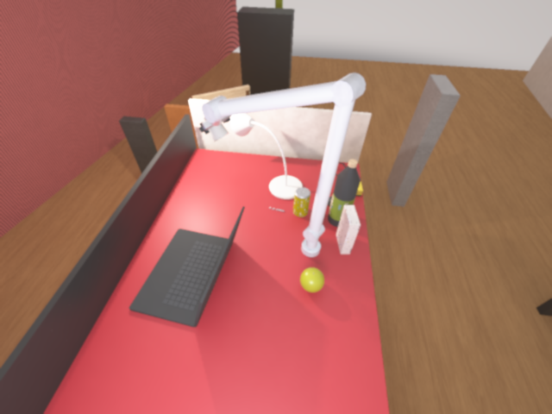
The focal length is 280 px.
<question>Based on this photo, what's the distance between the box located at (348, 229) and the can located at (301, 202)? Use metres.</question>
<answer>0.243 meters</answer>
<question>Compare the depth of the can located at (301, 202) and the box located at (348, 229). Which is farther?</question>
<answer>the can</answer>
<question>Could you estimate how far the bottle located at (344, 191) is from the camera? Use metres.</question>
<answer>1.033 meters</answer>
<question>Distance of the laptop located at (185, 277) from the lens? Use metres.</question>
<answer>0.990 meters</answer>
<question>Estimate depth: the spot at pixel (92, 372). Use metres.</question>
<answer>0.793 meters</answer>
